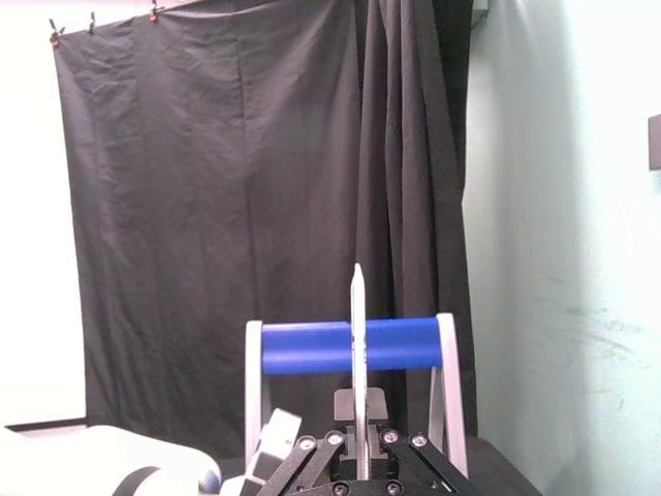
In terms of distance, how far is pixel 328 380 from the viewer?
1.18 m

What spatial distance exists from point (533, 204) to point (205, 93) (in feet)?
3.47

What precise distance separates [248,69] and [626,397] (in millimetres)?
1310

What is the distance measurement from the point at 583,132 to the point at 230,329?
111.0 centimetres

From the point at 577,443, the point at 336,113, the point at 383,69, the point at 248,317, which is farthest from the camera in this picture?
the point at 248,317

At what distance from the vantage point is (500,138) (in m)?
1.16

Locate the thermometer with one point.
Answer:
(358, 341)

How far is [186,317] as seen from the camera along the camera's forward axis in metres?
1.38

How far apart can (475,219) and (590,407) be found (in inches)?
25.66

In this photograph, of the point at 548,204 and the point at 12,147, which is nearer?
the point at 548,204

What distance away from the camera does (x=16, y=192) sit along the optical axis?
1.51 m

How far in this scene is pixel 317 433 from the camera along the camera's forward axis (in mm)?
1221

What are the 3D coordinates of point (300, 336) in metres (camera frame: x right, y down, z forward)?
(-0.049, 0.117, 0.583)

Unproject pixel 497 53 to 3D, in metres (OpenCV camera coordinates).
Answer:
(0.461, -0.571, 1.143)

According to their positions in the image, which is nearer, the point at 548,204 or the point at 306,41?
the point at 548,204

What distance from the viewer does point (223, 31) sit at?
51.33 inches

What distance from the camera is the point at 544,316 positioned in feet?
3.31

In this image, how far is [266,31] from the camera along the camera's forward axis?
127.5cm
